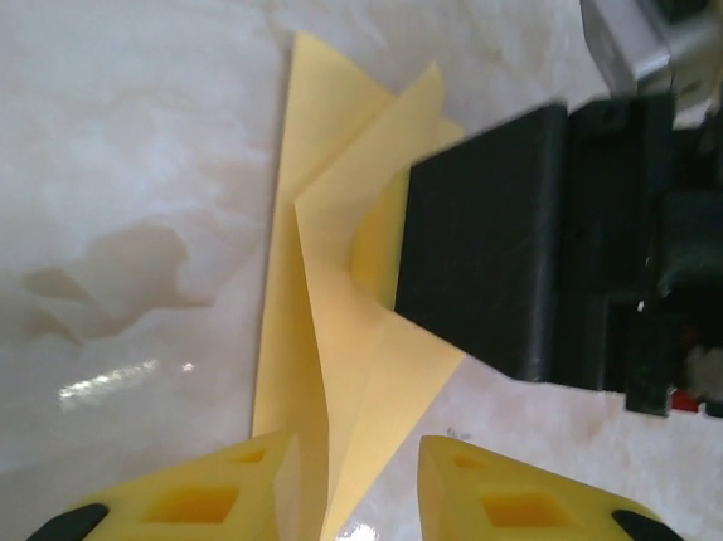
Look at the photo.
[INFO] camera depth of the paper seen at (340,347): 16.3 cm
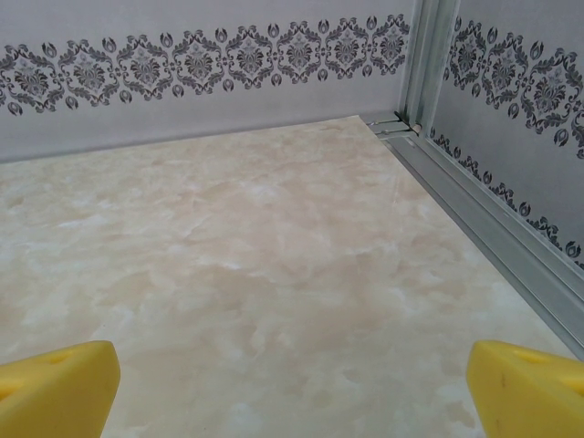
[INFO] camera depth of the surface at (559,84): 28.0 cm
